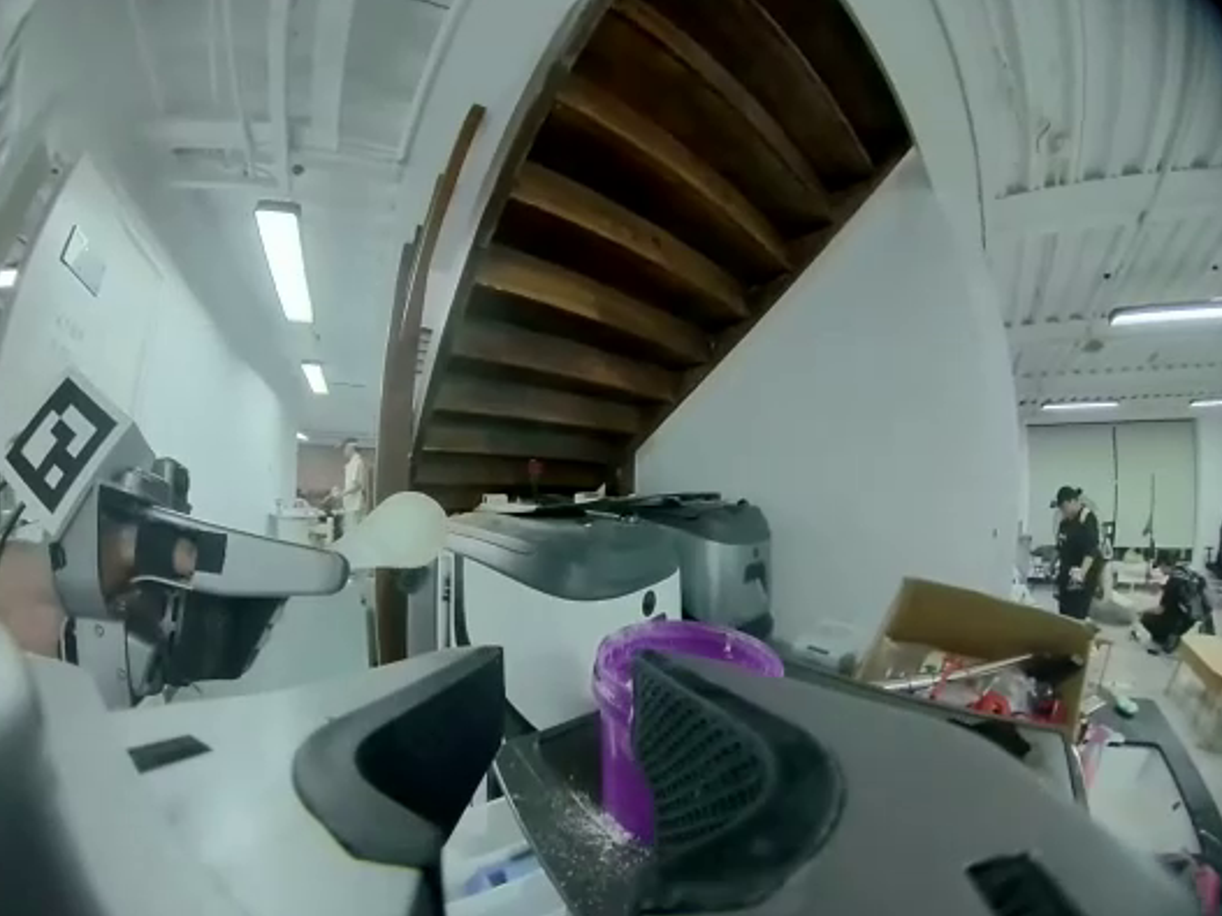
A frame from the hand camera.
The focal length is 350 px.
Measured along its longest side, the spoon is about 0.06 m.
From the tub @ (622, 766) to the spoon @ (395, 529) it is 0.27 m.
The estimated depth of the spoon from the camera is 0.20 m.
